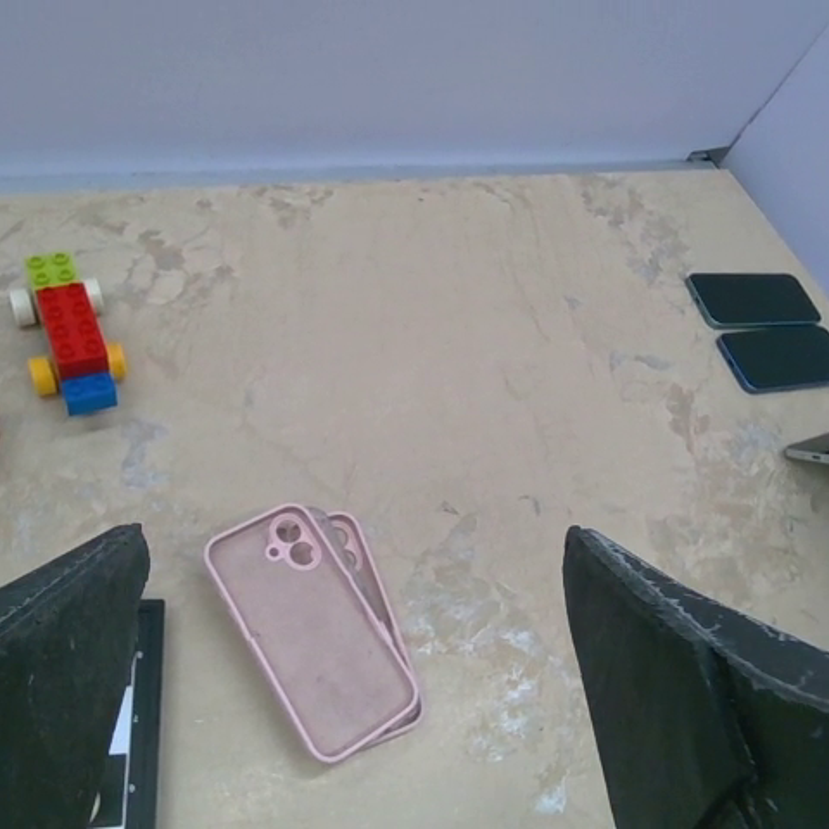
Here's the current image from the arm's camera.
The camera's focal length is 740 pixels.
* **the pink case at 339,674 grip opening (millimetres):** 75
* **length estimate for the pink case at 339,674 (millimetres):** 153
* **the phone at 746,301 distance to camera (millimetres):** 775
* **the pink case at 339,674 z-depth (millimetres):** 450
